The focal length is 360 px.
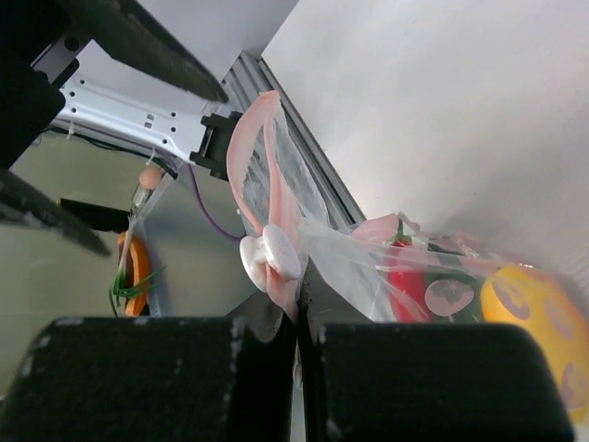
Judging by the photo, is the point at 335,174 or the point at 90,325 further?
the point at 335,174

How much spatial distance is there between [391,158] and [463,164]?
0.089 m

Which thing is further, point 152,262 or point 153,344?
point 152,262

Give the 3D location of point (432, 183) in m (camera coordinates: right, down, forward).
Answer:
(0.153, -0.042, 0.401)

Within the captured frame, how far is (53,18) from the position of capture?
16.1 cm

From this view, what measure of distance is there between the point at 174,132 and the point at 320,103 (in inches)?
8.87

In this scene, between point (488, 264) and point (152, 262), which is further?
point (152, 262)

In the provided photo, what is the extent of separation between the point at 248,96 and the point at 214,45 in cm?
12.2

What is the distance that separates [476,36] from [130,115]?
410 millimetres

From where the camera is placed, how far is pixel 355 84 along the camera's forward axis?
50.8 cm

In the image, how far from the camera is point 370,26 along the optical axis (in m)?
0.508

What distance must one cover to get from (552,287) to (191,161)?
0.393m

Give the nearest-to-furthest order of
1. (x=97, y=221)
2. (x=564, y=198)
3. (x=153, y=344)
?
(x=153, y=344)
(x=564, y=198)
(x=97, y=221)

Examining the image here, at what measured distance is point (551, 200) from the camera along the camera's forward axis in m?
0.318

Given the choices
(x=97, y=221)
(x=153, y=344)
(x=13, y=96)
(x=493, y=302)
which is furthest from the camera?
(x=97, y=221)

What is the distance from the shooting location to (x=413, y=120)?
1.419 feet

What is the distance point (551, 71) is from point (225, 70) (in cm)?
57.7

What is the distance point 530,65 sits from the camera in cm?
35.1

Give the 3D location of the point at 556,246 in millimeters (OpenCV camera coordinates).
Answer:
(227, 22, 309)

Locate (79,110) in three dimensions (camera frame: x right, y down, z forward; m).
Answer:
(-0.258, -0.132, 0.435)

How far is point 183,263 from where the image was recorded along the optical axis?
0.732 metres

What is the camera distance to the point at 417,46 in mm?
447

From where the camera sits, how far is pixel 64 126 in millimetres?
637
